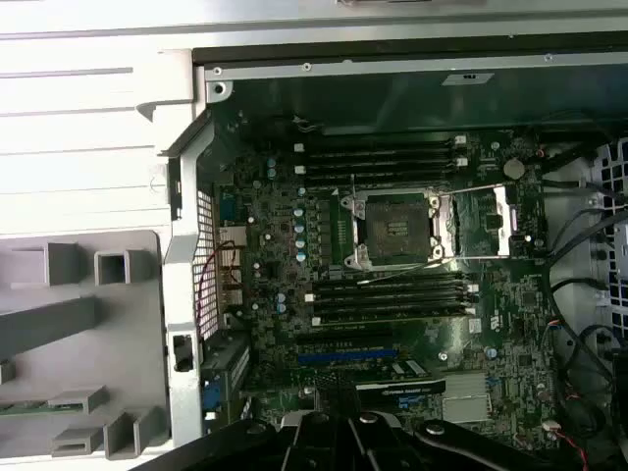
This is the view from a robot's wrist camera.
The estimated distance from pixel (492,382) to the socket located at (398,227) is 17cm.
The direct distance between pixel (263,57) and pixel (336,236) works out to 18cm.
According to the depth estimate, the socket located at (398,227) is 36cm from the camera.
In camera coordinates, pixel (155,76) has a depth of 21cm.
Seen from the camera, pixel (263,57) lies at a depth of 21cm.
